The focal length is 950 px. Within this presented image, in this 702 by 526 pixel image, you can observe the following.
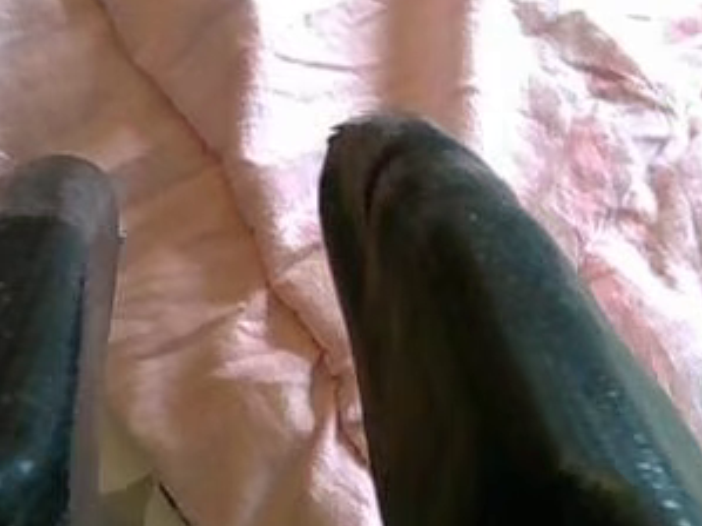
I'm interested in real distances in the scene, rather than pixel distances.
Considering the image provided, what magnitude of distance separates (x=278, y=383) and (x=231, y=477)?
2.5 centimetres

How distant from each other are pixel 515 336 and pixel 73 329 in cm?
3.0

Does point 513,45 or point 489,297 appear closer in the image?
point 489,297

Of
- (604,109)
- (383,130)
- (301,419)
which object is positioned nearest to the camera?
(383,130)

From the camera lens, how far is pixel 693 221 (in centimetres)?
24.4

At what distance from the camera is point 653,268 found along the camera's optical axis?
236 mm

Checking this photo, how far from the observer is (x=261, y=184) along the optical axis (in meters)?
0.22

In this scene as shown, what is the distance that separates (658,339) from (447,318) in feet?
0.56

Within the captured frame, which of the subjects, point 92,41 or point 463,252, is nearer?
point 463,252

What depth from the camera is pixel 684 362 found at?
22.7 cm

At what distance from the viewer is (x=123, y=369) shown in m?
0.22

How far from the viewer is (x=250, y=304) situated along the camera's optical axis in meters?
0.22

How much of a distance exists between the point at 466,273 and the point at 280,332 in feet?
0.50

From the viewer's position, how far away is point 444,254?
7.2 cm

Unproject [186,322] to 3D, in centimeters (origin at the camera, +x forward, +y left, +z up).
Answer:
(22.1, 4.0, -1.4)

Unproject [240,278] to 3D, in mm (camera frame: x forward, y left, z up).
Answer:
(222, 27, -4)

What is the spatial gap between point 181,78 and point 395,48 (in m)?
0.06

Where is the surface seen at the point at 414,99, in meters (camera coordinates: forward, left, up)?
(0.239, -0.015, 0.040)

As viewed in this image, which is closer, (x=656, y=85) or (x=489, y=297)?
(x=489, y=297)

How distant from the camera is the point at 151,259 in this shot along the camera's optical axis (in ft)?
0.74

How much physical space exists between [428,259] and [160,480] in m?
0.17

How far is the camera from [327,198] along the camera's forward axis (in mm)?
104

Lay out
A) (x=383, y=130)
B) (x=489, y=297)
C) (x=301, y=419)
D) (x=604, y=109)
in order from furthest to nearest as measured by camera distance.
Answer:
(x=604, y=109) → (x=301, y=419) → (x=383, y=130) → (x=489, y=297)
